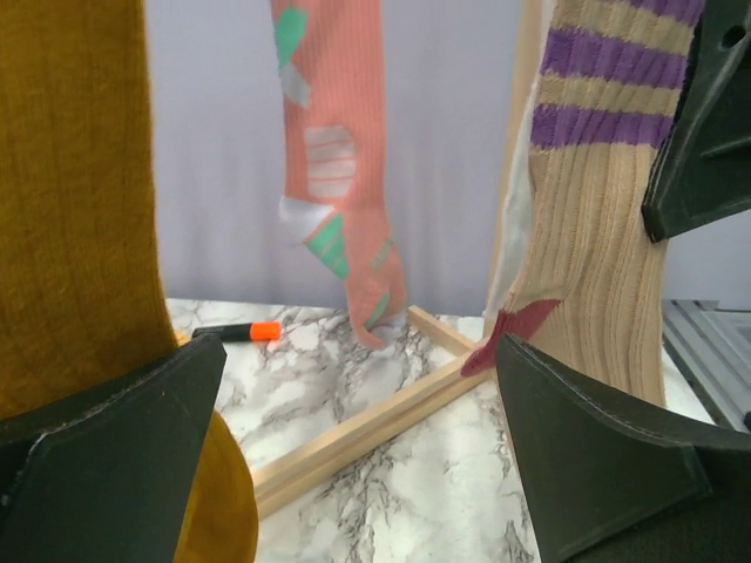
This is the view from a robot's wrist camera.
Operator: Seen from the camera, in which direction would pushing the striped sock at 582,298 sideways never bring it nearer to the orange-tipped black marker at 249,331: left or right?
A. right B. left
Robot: A
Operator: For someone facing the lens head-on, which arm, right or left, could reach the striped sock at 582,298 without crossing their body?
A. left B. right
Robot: A
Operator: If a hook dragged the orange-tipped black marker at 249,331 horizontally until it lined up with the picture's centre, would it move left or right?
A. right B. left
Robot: A
